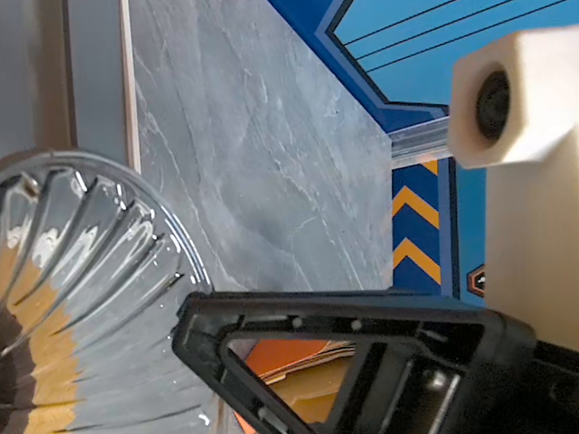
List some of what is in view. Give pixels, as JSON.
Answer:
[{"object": "dripper", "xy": [37, 427]}]

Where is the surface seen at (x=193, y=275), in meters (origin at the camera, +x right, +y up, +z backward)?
(-0.028, -0.016, -0.157)

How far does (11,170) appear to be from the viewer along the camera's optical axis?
10.4 centimetres

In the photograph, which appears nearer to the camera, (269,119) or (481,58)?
(481,58)

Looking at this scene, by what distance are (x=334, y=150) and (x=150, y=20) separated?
34.7 cm

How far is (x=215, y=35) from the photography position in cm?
53.6

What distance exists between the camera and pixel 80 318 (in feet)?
0.474

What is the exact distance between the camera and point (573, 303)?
17.1 centimetres

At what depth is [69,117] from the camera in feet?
0.923

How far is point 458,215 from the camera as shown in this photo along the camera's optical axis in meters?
0.951

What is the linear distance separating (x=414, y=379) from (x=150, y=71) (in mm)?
351

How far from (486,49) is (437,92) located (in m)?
0.740

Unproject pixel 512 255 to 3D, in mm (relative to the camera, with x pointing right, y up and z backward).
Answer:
(63, -13, -190)

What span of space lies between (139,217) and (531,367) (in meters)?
0.107

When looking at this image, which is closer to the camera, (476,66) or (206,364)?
(206,364)

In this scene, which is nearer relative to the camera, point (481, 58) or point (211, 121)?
point (481, 58)

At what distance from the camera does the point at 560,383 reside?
0.504ft

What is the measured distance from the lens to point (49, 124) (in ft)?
0.879
